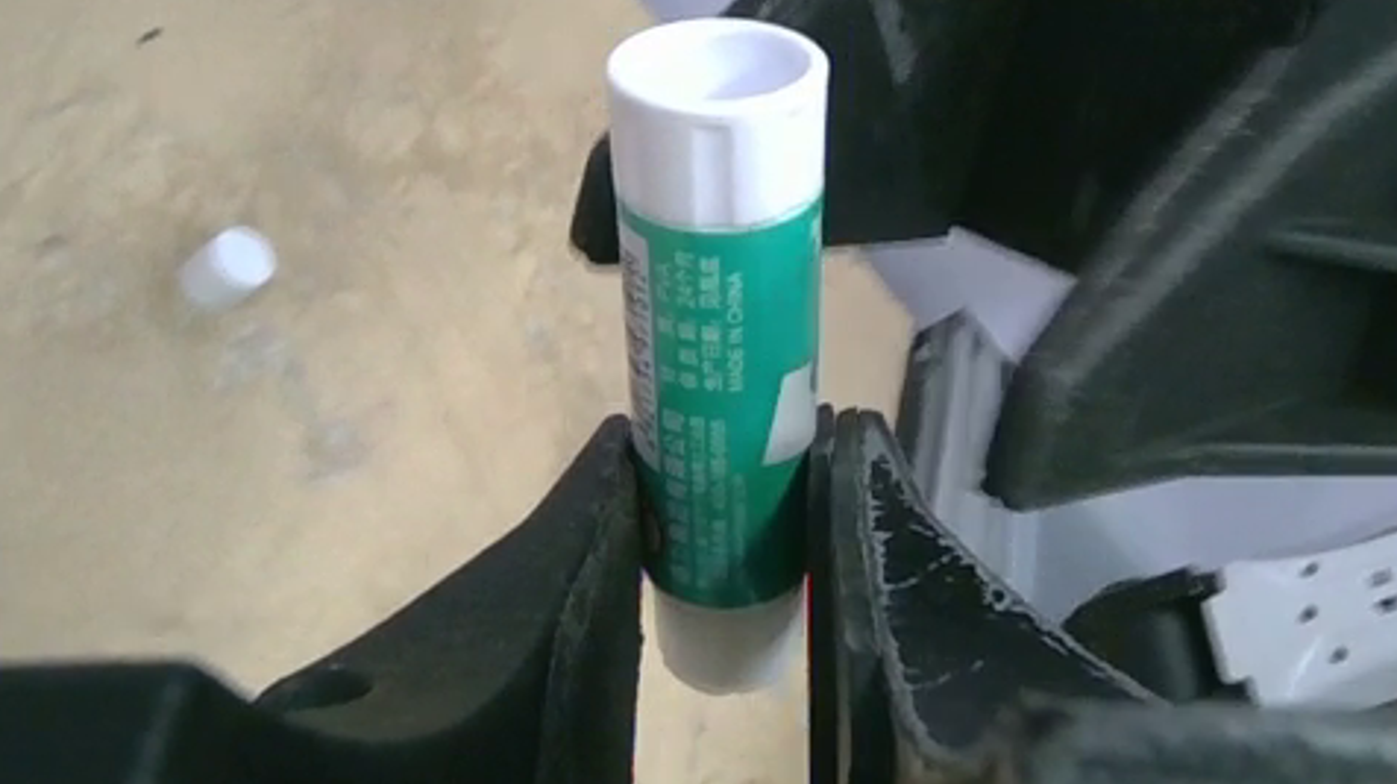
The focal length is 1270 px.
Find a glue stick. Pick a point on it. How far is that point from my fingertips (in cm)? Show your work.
Where the fingertips would meet: pixel (752, 433), depth: about 14.8 cm
Glue stick: pixel (720, 80), depth: about 11.3 cm
Forward = object depth - fingertip depth = 11.3 - 14.8 = -3.5 cm
Right of the fingertips: about -0.1 cm
Down from the fingertips: about -3.7 cm
Distance = sqrt(forward^2 + right^2 + down^2) = sqrt((-3.5)^2 + (-0.1)^2 + (-3.7)^2) = 5.1 cm
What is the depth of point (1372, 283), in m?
0.15
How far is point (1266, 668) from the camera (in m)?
0.48
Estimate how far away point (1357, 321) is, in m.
0.15
